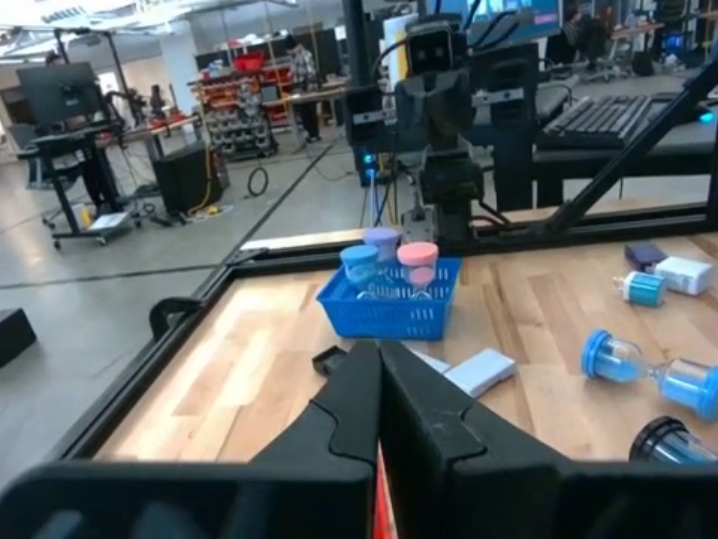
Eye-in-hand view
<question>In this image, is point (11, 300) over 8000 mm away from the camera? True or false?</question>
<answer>False</answer>
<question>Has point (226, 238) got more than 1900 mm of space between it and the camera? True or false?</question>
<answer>True</answer>
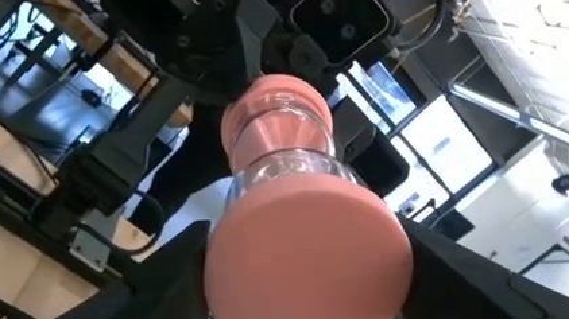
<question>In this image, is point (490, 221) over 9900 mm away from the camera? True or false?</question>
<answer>False</answer>
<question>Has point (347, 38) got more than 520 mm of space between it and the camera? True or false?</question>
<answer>False</answer>
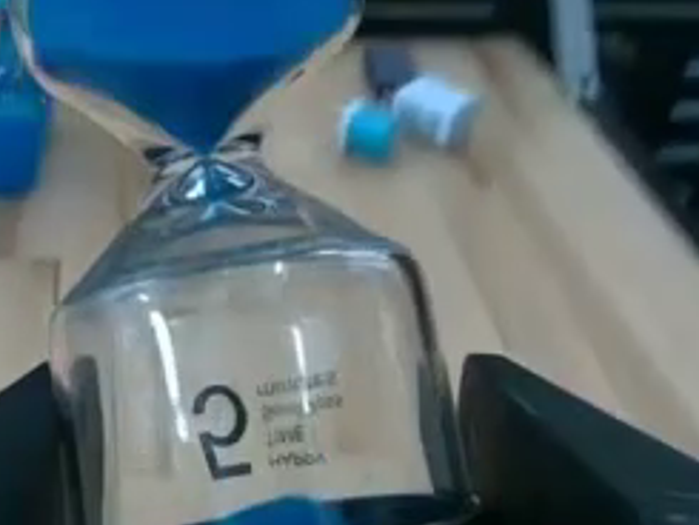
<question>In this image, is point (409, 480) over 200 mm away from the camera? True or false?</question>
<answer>False</answer>
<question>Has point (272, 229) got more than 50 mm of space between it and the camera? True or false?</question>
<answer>True</answer>
